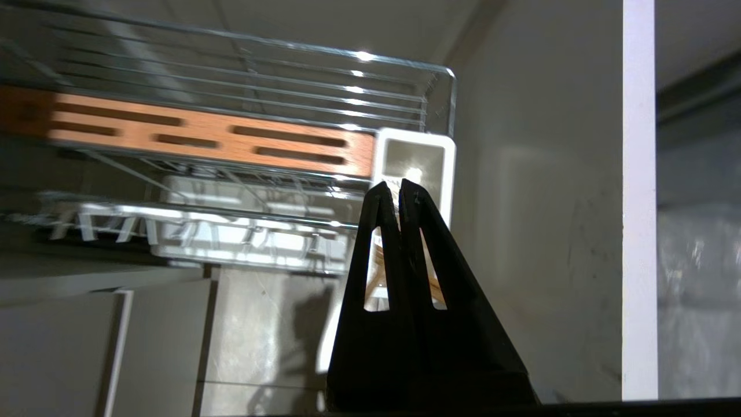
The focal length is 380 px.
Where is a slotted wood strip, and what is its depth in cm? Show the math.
Position in the image: (94, 120)
Edges: (182, 154), (188, 111)
Span in the image = √((188 - 182)² + (154 - 111)²) = 43 px
True span ≈ 4.4 cm
Distance from the camera = focal length × true span / span in the image = 380 × 4.4 / 43 = 38.9 cm
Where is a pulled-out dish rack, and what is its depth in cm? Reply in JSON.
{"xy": [238, 117], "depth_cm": 37.9}
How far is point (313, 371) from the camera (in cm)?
93.5
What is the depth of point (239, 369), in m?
0.913
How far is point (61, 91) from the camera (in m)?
0.375
